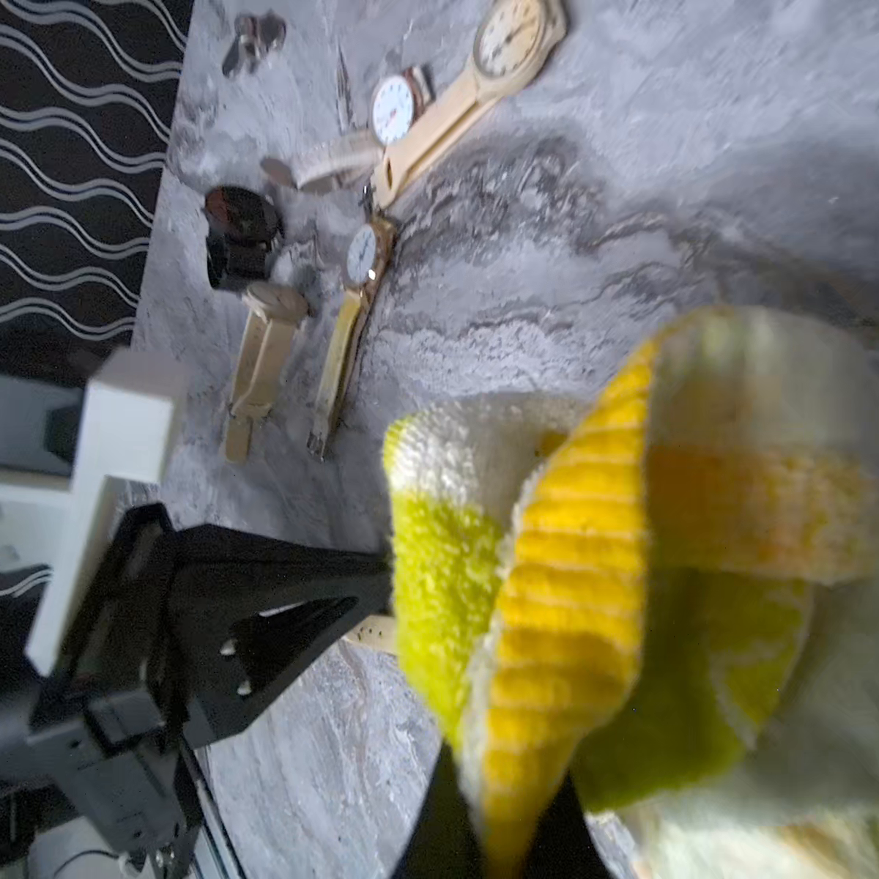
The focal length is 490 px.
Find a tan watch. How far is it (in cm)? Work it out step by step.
Position in the image: (369, 251)
Opposite edges: (307, 442), (381, 216)
Span in pixels = sqrt((381 - 307)**2 + (442 - 216)**2) = 238 px
Physical span ~ 11.5 cm
Depth = focal length * physical span / span in pixels = 490 * 11.5 / 238 = 23.7 cm
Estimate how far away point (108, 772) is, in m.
0.14
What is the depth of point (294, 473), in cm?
28.3
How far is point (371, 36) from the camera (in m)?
0.26
